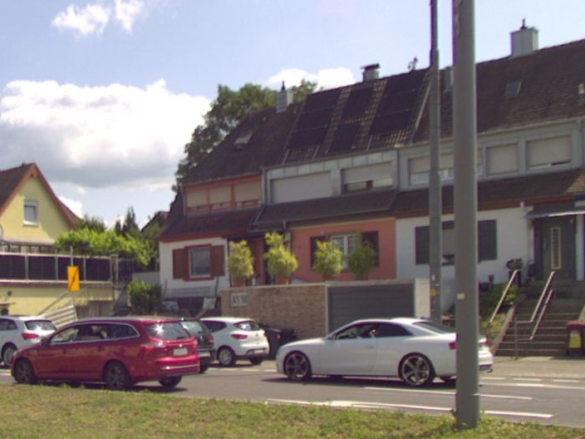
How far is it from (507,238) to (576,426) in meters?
20.0

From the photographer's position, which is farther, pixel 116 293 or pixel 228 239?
pixel 116 293

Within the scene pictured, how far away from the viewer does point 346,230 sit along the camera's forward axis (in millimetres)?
33632

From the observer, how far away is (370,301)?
88.5ft

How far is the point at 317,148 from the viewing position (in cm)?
3713

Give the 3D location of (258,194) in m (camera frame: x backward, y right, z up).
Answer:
(-36.54, -1.50, 1.02)

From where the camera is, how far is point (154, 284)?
39926 mm

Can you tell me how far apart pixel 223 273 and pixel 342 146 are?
7.12 metres

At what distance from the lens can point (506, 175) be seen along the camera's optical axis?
1239 inches

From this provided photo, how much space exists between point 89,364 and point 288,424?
6195 mm

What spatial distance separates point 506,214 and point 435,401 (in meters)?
16.8

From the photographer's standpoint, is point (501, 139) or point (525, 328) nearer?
point (525, 328)

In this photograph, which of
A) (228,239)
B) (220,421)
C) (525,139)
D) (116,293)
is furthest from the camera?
(116,293)

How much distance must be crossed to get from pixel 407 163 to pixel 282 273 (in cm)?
722

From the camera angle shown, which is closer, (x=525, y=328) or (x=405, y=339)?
(x=405, y=339)

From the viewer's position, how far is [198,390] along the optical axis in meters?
16.8

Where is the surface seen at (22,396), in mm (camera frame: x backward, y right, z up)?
(-15233, -5169, -3280)

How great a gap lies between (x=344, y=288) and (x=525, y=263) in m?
6.59

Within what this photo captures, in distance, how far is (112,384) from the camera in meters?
16.0

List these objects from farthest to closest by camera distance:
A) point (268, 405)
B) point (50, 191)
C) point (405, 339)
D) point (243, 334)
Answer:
1. point (50, 191)
2. point (243, 334)
3. point (405, 339)
4. point (268, 405)

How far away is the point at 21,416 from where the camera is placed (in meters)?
12.8

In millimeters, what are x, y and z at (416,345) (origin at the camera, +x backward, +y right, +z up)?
(-17129, 2391, -2435)

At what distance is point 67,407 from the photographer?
13643 mm
